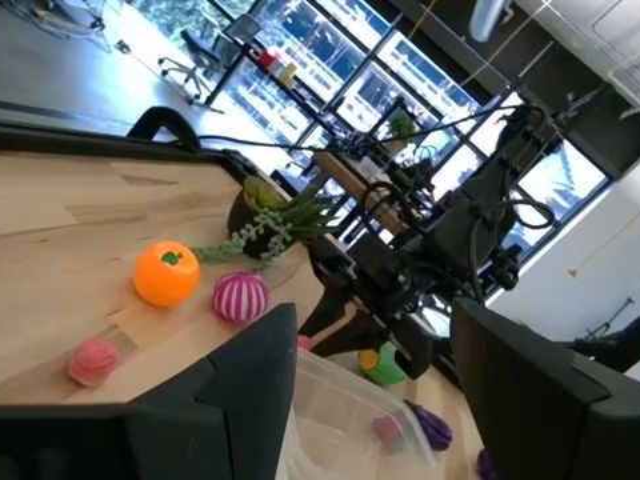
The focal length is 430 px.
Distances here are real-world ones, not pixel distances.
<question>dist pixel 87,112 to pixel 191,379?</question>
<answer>distance from pixel 87,112 to pixel 191,379 is roughly 3.33 m</answer>
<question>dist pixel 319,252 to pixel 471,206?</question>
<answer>distance from pixel 319,252 to pixel 471,206 is roughly 0.18 m</answer>
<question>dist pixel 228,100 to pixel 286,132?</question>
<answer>distance from pixel 228,100 to pixel 286,132 is roughly 0.65 m</answer>
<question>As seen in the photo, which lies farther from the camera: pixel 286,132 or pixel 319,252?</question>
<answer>Between pixel 286,132 and pixel 319,252, the greater distance from the camera belongs to pixel 286,132.</answer>
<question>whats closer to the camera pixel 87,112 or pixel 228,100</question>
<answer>Looking at pixel 87,112 and pixel 228,100, what sits nearer the lens is pixel 87,112.</answer>
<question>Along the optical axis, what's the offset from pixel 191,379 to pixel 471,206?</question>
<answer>Pixel 471,206 is more remote from the camera than pixel 191,379 by 0.37 m.</answer>
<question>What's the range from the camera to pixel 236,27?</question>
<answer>Seen from the camera, pixel 236,27 lies at a depth of 4.10 m.</answer>
